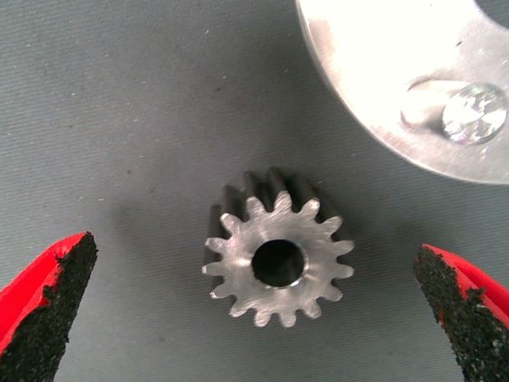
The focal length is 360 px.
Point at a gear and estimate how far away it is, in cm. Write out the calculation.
Position in the image: (279, 265)
Endpoints: (221, 224), (339, 291)
Size in pixels = √((339 − 221)² + (291 − 224)²) = 136 px
True size ≈ 3.7 cm
Depth = focal length × true size ÷ size in pixels = 360 × 3.7 ÷ 136 = 9.8 cm
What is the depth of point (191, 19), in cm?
9.9
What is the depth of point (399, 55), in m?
0.095
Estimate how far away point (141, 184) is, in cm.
11.2
